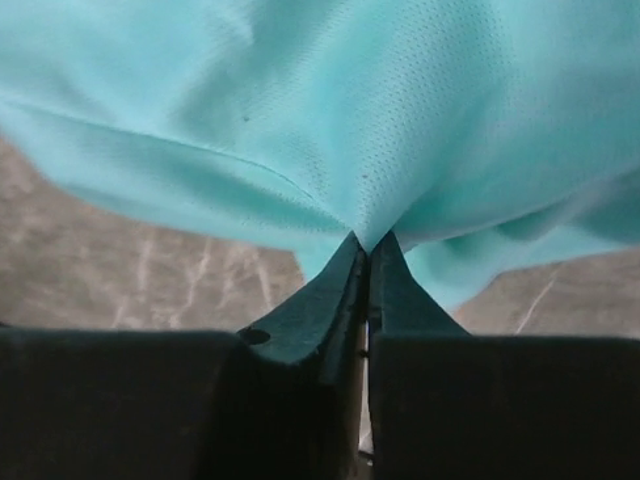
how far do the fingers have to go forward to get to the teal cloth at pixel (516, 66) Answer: 2.3 centimeters in the pointing direction.
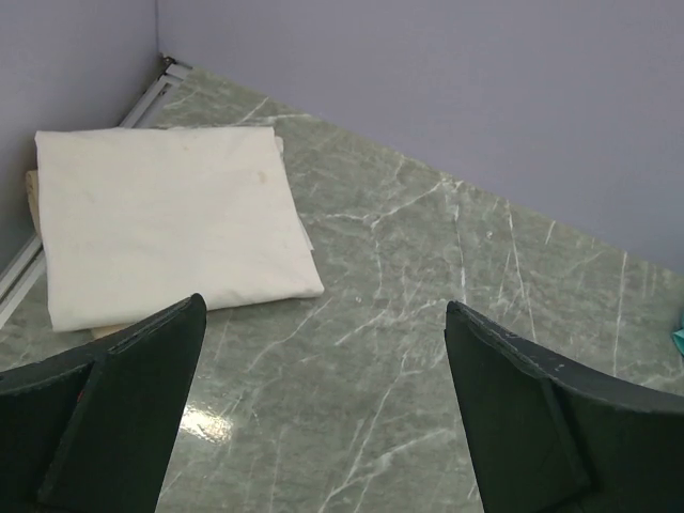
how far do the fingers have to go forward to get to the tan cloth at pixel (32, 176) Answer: 24.0 centimeters in the pointing direction.
